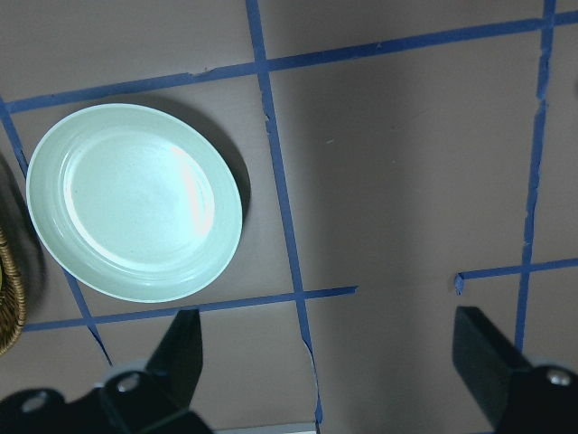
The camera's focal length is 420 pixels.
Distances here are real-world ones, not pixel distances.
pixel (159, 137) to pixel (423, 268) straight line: 29 cm
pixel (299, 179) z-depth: 40 cm
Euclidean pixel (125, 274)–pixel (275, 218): 16 cm
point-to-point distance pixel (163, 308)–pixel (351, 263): 21 cm
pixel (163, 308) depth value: 46 cm
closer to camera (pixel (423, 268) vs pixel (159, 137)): pixel (159, 137)
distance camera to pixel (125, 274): 43 cm
